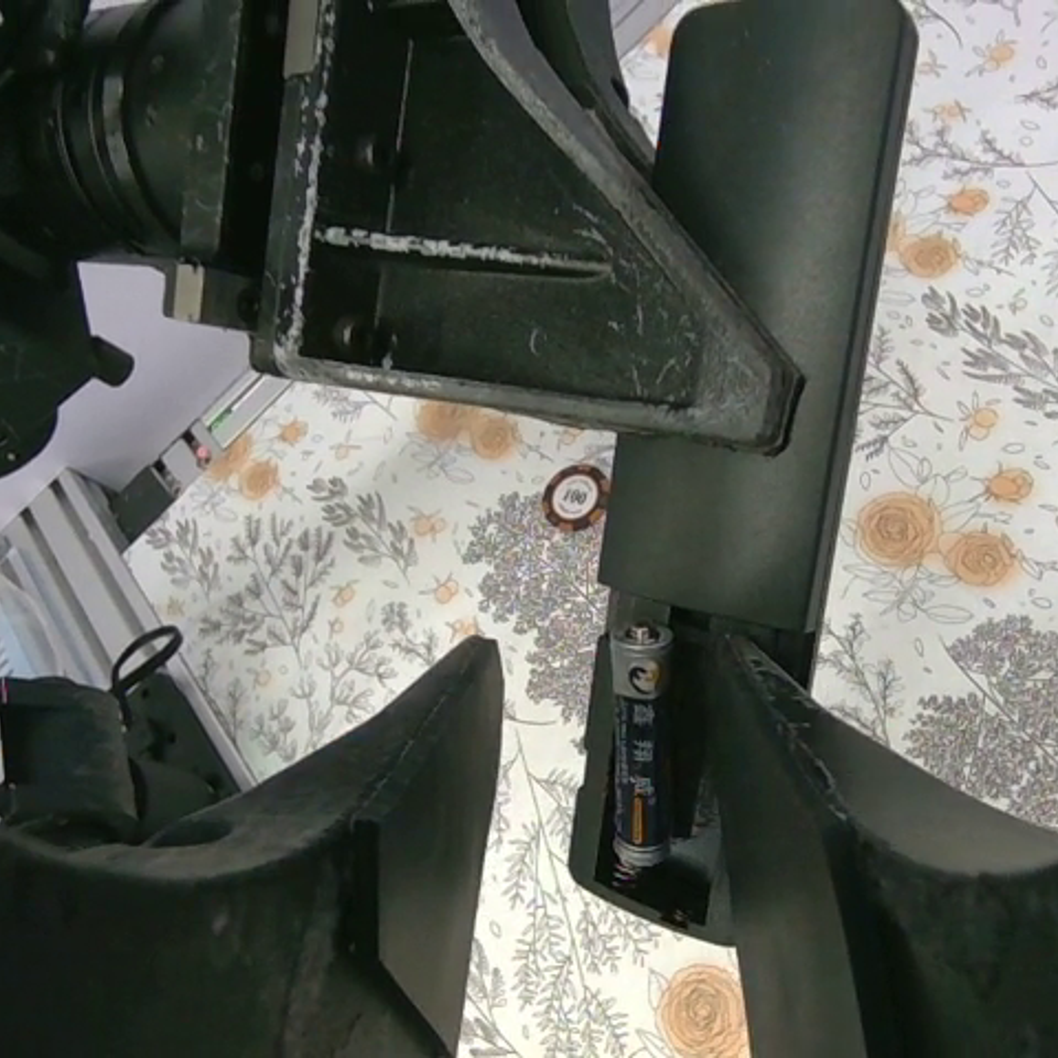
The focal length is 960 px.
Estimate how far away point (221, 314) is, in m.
0.15
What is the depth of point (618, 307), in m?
0.14
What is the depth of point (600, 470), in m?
0.53
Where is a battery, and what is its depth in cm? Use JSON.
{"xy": [642, 644], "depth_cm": 15.3}
